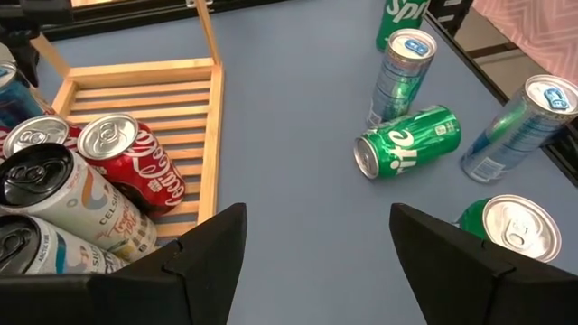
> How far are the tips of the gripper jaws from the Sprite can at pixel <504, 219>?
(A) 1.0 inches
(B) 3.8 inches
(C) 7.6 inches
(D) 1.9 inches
C
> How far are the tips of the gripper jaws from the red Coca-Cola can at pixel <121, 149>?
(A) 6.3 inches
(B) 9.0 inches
B
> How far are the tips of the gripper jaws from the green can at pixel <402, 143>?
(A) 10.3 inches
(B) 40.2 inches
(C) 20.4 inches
A
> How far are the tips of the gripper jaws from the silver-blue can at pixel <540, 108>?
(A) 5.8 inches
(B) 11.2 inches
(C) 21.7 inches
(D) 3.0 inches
B
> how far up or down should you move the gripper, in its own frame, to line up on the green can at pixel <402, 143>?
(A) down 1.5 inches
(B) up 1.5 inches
A
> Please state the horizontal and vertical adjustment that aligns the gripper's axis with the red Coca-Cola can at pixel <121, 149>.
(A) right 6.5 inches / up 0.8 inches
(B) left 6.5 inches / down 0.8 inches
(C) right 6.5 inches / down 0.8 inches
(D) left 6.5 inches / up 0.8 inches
B
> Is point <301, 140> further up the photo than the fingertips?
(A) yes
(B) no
A
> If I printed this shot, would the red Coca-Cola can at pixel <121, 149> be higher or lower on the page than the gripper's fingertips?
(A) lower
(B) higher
B
